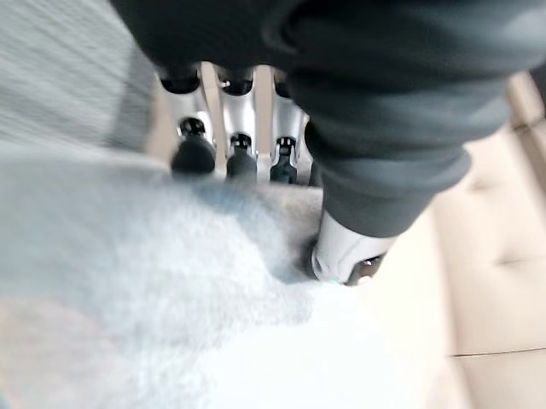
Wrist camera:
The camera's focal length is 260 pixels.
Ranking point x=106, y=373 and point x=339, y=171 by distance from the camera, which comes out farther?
point x=106, y=373
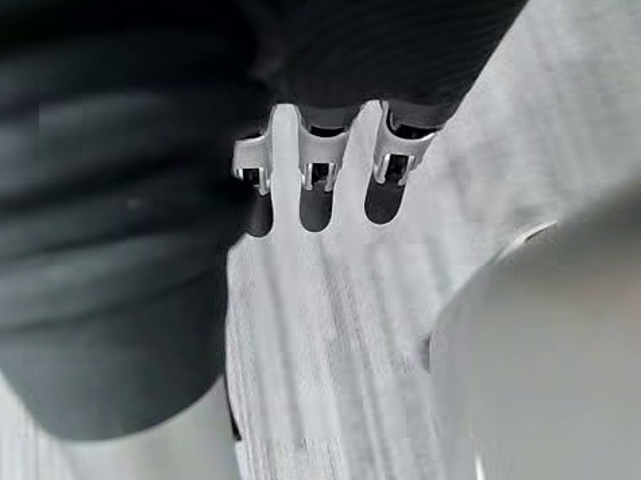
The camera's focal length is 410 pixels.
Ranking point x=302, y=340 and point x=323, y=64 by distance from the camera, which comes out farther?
point x=302, y=340
